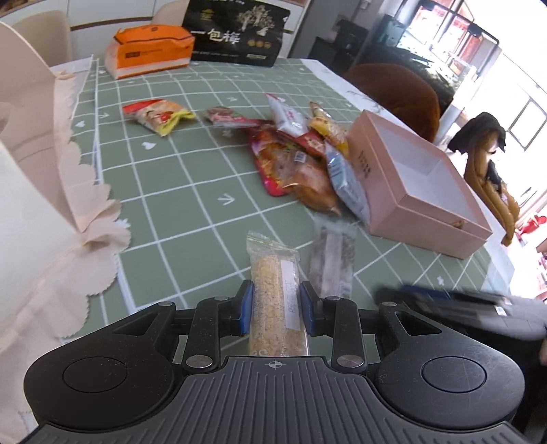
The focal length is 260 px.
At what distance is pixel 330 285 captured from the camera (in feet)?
0.719

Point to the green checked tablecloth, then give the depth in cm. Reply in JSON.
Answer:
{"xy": [191, 191], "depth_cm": 23.3}

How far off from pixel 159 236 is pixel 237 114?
204 millimetres

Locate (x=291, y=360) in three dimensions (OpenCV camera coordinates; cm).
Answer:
(0.5, 3.6, 6.2)

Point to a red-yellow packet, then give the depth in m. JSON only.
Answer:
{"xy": [157, 114], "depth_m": 0.263}

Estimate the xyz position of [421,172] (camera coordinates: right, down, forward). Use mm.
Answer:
(287, -104, 431)

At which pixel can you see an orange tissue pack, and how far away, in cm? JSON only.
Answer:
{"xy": [150, 51], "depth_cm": 32.7}

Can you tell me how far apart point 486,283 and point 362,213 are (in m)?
0.288

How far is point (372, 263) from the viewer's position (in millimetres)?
252

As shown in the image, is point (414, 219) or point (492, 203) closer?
point (414, 219)

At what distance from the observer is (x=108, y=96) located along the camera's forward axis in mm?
287

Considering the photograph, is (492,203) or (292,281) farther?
(492,203)

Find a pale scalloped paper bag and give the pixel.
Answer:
(44, 170)

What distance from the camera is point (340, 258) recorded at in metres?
0.242

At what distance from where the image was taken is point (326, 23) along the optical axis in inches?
85.59

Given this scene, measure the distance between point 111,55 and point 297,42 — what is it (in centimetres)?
310.4

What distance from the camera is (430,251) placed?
0.300m

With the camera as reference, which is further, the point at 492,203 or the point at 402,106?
the point at 492,203

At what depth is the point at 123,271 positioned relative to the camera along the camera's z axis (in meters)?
0.165

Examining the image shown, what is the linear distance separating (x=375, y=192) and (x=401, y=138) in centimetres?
18.0

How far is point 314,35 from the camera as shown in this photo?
2.378 m
